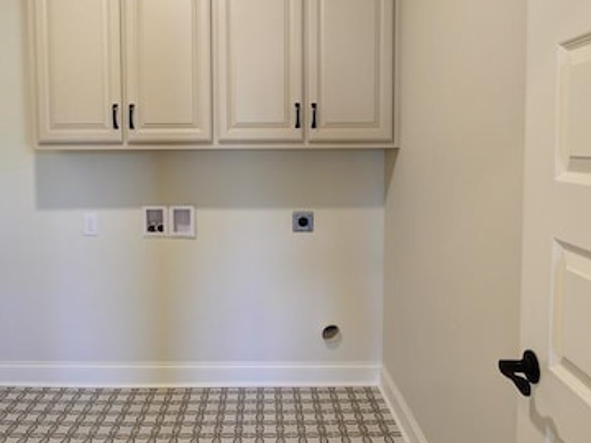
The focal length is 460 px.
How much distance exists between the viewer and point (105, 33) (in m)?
1.99

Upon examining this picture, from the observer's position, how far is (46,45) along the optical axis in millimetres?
1991

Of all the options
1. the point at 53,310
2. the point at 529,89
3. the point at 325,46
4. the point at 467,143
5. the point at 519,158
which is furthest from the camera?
the point at 53,310

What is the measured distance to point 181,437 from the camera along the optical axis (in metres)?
2.16

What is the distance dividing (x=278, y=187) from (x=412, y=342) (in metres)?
1.00

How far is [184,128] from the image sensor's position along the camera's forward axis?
210cm

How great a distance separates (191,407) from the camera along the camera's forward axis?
239cm

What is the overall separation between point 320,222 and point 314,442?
3.41 feet

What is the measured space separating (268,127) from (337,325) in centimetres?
118

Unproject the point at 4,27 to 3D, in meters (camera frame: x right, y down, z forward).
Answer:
(-1.54, -1.02, 2.20)

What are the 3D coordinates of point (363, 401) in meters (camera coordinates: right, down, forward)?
(0.34, 0.91, 2.51)

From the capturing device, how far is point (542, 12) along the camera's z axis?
0.82 m

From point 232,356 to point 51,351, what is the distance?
99cm

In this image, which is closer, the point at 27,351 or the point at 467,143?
the point at 467,143

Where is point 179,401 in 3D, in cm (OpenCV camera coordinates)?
(-61, 92, 244)

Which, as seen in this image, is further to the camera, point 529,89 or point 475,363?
point 475,363

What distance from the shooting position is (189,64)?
6.73ft

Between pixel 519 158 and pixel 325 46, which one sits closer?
pixel 519 158

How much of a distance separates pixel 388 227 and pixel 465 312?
0.94 metres

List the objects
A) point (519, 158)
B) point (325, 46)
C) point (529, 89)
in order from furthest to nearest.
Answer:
1. point (325, 46)
2. point (519, 158)
3. point (529, 89)

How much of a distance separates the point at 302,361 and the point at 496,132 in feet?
5.78

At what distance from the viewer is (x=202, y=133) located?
2.11 meters

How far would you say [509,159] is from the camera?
1.24 meters
